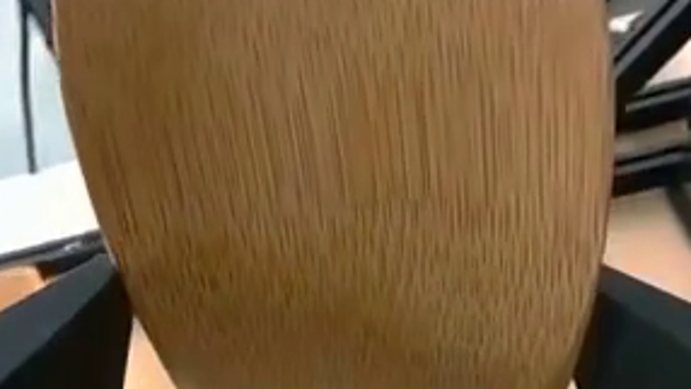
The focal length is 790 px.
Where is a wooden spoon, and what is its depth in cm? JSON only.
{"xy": [334, 49], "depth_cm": 8.6}
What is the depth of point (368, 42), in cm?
8.5
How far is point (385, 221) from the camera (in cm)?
9.1
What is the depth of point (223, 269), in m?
0.094
